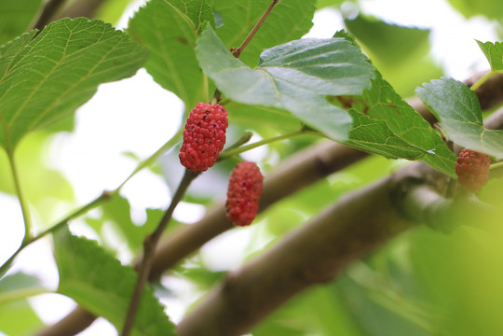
How far from the camera would you say the unripe mulberry at (203, 136) is, in centimetres? No need to be exact. Format: JSON
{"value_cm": 26}
please estimate depth for the green leaf at (292, 78)
I need it in centimetres. No need to be exact. Format: JSON
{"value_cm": 25}
Out of point (276, 76) and point (88, 253), which one is the farther away? Format: JSON
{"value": "point (88, 253)"}
For this image, determine the depth of point (274, 91). I need it in centimetres. No need to be exact. Format: JSON
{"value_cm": 24}
